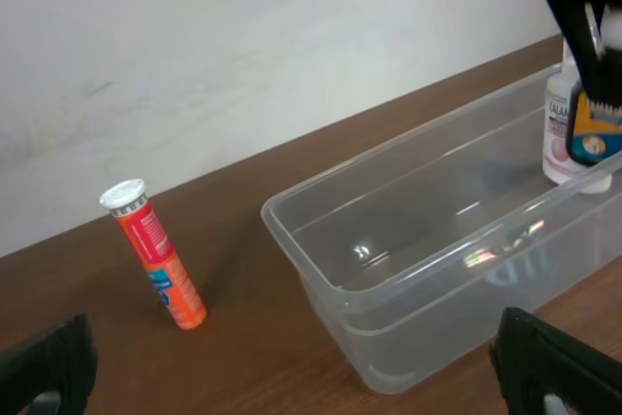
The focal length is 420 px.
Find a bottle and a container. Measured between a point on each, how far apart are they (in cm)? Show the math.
Bottle: pixel (560, 167), depth ≈ 37.2 cm
Container: pixel (432, 235), depth ≈ 37.0 cm
Difference in the image plane ≈ 13.2 cm
Depth difference = 37.2 - 37.0 = 0.2 cm
Straight-line distance = √(difference in the image plane² + depth difference²) = √(13.2² + 0.2²) = 13.2 cm
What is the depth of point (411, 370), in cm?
24.8
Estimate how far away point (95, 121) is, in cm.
54.8
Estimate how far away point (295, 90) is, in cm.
62.0
